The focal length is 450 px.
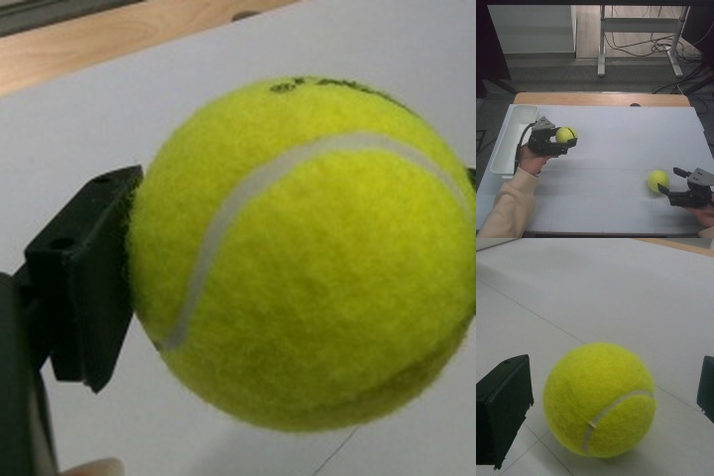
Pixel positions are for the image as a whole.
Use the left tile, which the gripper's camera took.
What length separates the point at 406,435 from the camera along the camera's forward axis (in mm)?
200

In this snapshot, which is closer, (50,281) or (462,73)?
(50,281)

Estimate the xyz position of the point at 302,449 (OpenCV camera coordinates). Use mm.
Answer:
(28, 91, 192)

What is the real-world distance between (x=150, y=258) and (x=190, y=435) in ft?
0.449

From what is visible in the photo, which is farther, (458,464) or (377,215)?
(458,464)

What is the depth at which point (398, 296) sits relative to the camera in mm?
67

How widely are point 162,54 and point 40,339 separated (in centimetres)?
31.9

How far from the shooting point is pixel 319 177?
2.60 inches

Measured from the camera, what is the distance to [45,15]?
1.694m

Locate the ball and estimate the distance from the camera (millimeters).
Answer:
(306, 254), 65 millimeters

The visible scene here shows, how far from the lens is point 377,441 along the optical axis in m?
0.197

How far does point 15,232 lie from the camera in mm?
243

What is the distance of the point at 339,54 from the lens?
386 mm

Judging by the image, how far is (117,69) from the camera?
0.336 metres

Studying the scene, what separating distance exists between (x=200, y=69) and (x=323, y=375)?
320mm

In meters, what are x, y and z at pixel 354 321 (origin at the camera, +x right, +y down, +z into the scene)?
(0.017, 0.012, 0.066)

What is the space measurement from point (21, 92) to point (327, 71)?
9.04 inches

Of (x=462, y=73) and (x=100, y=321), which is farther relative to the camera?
(x=462, y=73)
